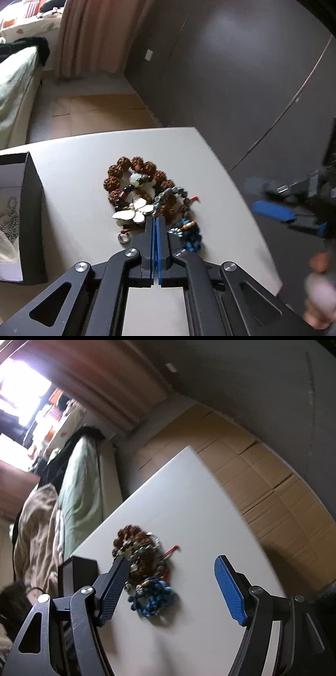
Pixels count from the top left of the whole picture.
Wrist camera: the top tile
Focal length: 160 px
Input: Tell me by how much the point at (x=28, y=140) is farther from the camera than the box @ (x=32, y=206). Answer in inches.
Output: around 20.1 inches
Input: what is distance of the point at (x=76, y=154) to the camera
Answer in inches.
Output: around 7.4 inches
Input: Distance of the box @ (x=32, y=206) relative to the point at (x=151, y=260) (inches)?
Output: around 4.6 inches
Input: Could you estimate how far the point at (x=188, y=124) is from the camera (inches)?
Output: around 32.4 inches
